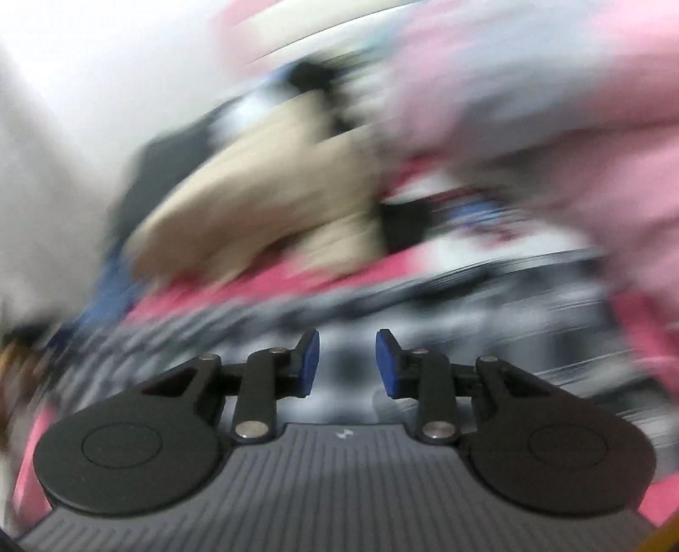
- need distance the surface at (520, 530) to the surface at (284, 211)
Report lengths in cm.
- 31.9 centimeters
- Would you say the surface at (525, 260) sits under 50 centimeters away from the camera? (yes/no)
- yes
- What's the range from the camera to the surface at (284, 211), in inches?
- 12.4 inches
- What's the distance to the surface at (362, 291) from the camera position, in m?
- 0.299 meters
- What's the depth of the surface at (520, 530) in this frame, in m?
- 0.032 meters
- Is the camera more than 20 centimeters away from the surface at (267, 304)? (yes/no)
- yes
